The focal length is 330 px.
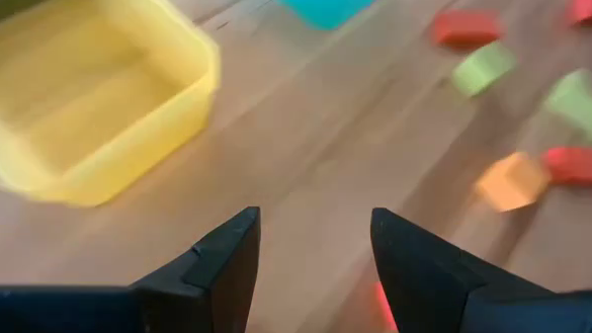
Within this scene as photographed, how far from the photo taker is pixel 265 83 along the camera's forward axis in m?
0.27

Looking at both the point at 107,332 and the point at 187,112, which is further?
the point at 187,112

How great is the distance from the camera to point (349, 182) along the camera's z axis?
248mm

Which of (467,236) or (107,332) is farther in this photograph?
(467,236)

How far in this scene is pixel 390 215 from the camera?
100 millimetres

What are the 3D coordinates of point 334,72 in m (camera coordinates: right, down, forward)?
(0.033, -0.082, 0.285)

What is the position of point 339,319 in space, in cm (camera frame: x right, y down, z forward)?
(2.8, 9.8, 21.0)

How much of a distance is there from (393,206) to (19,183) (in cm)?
22.4

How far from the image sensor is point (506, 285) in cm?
6.1

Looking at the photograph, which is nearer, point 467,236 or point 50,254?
point 50,254

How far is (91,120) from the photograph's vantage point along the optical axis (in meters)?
0.23

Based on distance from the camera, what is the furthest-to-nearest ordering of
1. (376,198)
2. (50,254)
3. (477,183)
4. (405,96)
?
(405,96) > (477,183) > (376,198) > (50,254)

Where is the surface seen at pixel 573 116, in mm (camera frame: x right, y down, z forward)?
(256, -46, 303)

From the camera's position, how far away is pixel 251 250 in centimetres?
8.6

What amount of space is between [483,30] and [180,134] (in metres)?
0.30

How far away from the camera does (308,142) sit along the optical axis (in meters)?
0.25

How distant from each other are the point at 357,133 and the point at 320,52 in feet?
0.27

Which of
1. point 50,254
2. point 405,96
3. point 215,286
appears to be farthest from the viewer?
point 405,96

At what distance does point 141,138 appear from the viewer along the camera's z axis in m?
0.17

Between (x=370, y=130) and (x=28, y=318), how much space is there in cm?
25.6

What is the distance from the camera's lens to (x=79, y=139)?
0.738 ft

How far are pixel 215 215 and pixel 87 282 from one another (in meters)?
0.08

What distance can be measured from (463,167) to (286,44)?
0.18m
